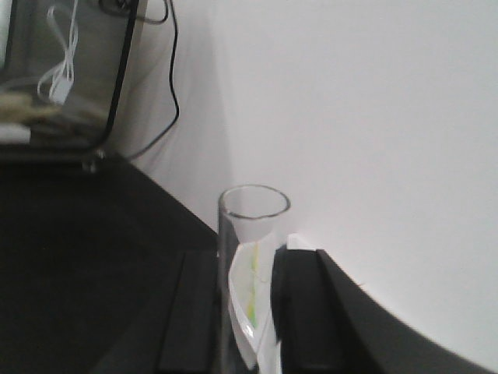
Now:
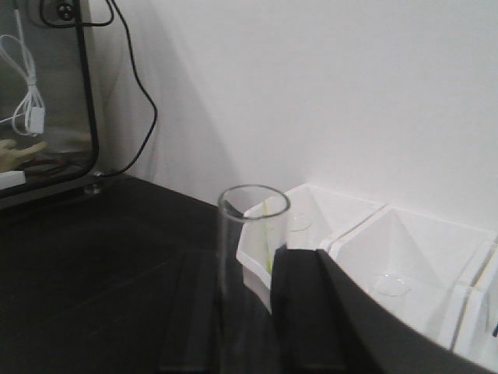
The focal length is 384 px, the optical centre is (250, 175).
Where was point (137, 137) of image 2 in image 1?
[150, 130]
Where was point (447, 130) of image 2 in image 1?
[444, 238]
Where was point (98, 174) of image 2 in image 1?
[101, 153]
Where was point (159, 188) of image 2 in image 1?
[155, 186]
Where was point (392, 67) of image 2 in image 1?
[412, 160]
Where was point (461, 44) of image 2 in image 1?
[482, 165]
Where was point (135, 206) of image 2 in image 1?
[126, 197]
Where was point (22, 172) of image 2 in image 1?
[29, 130]
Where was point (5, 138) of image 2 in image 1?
[22, 92]
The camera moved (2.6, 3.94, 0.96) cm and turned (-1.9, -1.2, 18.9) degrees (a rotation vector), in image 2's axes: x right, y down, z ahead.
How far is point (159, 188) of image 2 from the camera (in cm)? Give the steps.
Same point in image 1: (155, 186)
Lens distortion: small
Corrected for the turn = (155, 186) rotated by (1.9, 1.2, -18.9) degrees = (170, 202)
Parallax in y = 202 - 188 = 14 px
Pixels from centre = 202 - 175 = 27 px
Depth = (focal length * move down - pixels from centre * move ahead) / parallax = (384 * 3.94 - 27 * 0.96) / 14 = (1512.96 - 25.92) / 14 = 1487.04 / 14 = 106.2 cm
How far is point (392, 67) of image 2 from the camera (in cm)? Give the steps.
Same point in image 1: (412, 160)
Lens distortion: small
Corrected for the turn = (412, 160) rotated by (1.9, 1.2, -18.9) degrees = (406, 94)
Parallax in y = 94 - 67 = 27 px
Pixels from centre = 94 - 175 = -81 px
Depth = (focal length * move down - pixels from centre * move ahead) / parallax = (384 * 3.94 - (-81) * 0.96) / 27 = (1512.96 - (-77.76)) / 27 = 1590.72 / 27 = 58.9 cm
